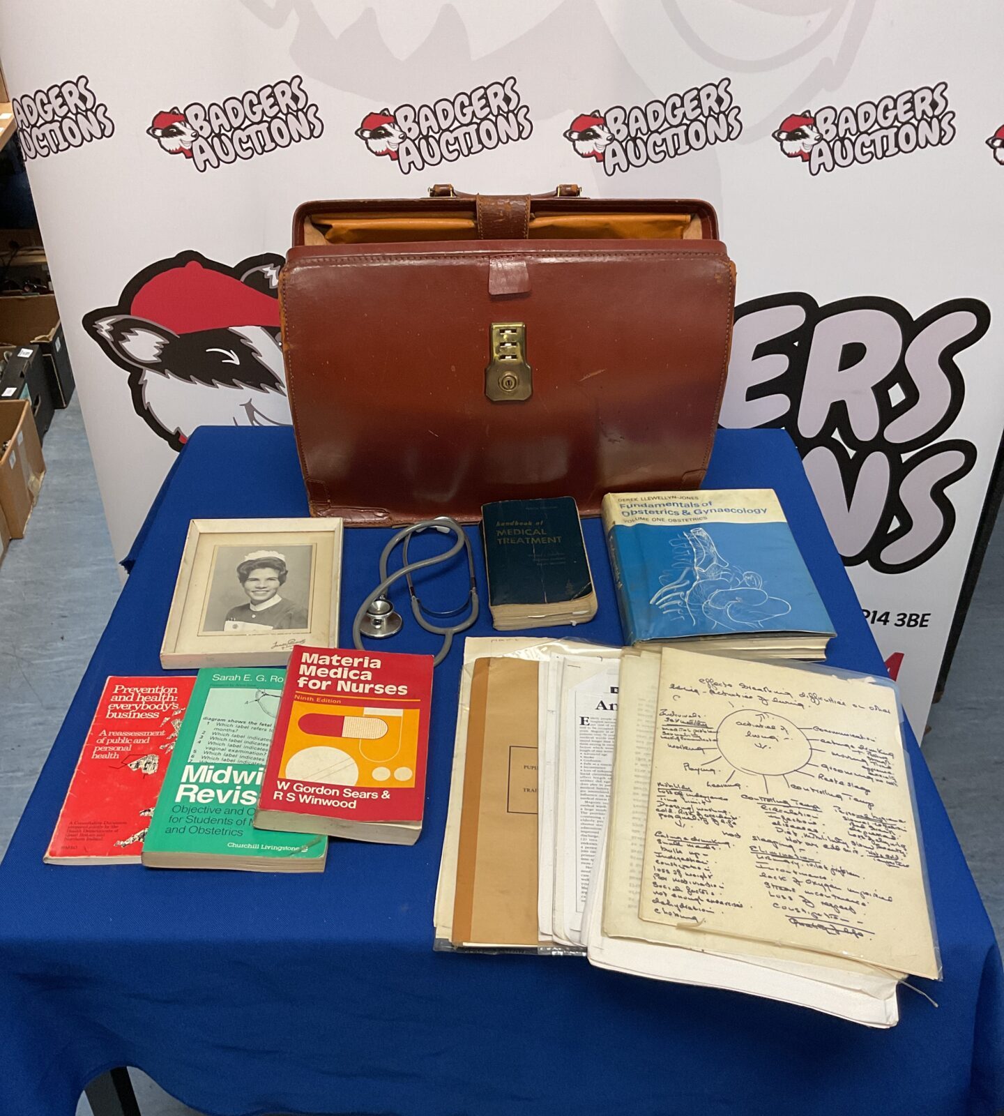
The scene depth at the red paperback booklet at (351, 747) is 1.2 metres.
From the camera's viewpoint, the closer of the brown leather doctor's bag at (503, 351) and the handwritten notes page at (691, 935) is the handwritten notes page.
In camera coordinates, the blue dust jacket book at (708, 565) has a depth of 1.3 metres.
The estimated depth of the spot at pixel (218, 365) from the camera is 1.8 metres.
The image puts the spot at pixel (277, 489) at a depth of 1.5 metres.
